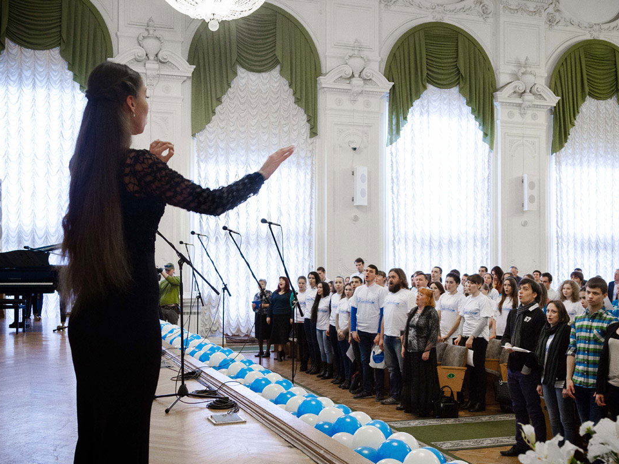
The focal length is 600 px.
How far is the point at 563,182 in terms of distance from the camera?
13.9 meters

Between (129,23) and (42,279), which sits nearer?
(42,279)

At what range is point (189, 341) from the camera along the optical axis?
693cm

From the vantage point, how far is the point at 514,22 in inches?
530

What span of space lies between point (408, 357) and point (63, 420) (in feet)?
14.4

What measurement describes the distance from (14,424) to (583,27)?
14.6m

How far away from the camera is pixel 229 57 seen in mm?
11887

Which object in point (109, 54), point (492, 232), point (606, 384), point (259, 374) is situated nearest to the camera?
point (606, 384)

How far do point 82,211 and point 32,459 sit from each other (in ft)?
5.98

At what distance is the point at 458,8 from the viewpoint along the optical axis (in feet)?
43.4

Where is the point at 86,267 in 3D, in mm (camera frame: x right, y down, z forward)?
(-528, 84, 1413)

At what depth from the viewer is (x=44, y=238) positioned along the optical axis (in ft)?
36.0

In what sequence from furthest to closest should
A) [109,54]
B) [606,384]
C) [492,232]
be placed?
[492,232] > [109,54] > [606,384]

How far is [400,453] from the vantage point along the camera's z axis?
122 inches

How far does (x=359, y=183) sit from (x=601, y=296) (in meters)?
7.92

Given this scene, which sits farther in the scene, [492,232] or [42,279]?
[492,232]

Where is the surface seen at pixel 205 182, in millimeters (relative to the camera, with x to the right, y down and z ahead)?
(-2039, -974, 11745)

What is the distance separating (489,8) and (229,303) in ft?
28.5

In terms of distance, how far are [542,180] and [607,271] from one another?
2840 millimetres

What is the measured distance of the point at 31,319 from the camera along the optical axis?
396 inches

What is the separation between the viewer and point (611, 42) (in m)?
14.1

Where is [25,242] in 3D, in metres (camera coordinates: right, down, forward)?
(-5.16, 0.18, 10.88)

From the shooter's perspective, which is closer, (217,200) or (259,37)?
(217,200)
